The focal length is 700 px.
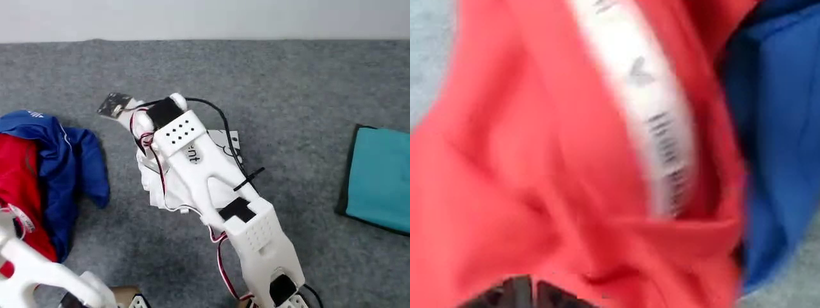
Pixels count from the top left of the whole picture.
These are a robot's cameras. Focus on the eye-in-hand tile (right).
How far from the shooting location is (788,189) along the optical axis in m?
0.169

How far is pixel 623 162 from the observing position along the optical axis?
0.137 meters

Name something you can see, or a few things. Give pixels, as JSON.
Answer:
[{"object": "red shirt", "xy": [548, 113]}]

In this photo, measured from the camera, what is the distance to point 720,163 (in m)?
0.137

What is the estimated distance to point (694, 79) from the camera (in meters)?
0.130

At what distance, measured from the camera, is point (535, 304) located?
0.125m

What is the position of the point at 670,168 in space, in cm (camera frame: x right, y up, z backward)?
(1.1, -0.3, -13.9)

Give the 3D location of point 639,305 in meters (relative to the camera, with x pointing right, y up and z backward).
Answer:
(0.007, -0.040, -0.183)

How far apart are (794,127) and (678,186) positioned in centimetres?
3.5

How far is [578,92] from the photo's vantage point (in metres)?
0.132

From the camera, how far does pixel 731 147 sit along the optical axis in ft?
0.439

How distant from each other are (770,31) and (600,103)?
0.137ft

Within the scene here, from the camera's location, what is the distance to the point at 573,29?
128 millimetres

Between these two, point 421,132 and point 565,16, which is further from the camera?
point 421,132

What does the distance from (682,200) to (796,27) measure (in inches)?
1.68

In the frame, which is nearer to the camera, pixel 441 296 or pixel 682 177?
pixel 682 177

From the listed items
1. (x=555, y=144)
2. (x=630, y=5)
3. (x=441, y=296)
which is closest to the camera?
(x=630, y=5)

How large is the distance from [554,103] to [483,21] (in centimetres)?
3.1
